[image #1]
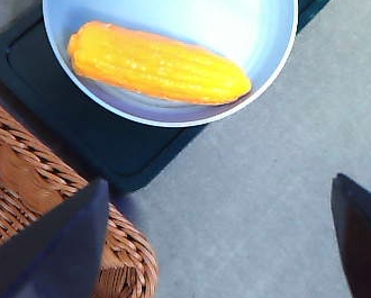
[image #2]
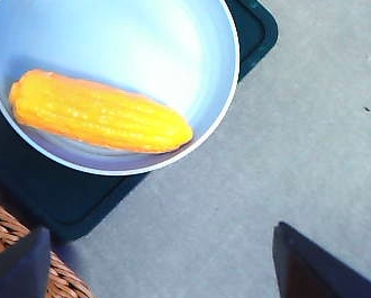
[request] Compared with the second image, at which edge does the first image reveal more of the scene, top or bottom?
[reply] Bottom
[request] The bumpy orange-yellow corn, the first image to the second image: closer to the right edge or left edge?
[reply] Left edge
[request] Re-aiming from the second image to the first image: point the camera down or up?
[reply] Down
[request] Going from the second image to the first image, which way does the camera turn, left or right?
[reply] Left
